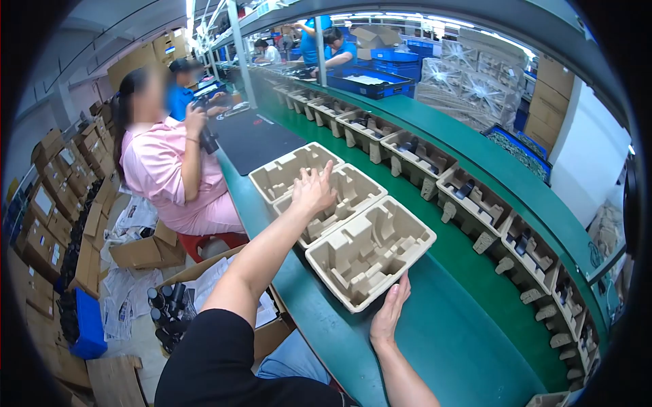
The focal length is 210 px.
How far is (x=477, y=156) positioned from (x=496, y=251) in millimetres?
516

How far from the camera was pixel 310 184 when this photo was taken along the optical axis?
1.475 ft

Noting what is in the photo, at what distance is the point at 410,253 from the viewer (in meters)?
0.36

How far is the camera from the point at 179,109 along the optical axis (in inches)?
38.92

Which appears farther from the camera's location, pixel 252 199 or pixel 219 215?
pixel 219 215

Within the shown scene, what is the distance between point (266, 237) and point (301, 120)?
0.86 meters

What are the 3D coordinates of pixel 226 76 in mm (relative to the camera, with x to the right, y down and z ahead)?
(-1311, -1798, 2235)

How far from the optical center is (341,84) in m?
1.22

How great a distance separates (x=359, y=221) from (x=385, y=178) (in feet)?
1.08

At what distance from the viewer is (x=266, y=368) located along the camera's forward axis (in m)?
0.43

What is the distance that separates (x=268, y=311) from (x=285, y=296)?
45.7cm

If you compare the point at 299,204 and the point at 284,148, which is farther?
the point at 284,148

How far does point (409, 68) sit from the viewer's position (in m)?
2.16

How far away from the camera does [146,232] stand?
1136mm

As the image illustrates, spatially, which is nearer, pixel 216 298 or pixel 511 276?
pixel 216 298

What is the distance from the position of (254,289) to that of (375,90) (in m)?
1.20

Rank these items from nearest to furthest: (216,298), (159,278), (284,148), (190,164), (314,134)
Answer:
(216,298), (190,164), (284,148), (314,134), (159,278)

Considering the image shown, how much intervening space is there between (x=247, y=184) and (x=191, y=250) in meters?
0.65

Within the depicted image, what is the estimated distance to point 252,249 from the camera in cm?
32.2

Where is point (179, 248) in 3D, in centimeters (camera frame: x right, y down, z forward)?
(-109.2, 31.9, 130.3)

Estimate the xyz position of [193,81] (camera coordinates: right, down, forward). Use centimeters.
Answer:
(-94.8, -92.8, 111.2)

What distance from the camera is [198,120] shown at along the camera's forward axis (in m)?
0.64

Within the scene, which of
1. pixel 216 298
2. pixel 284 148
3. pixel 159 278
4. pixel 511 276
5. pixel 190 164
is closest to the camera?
pixel 216 298
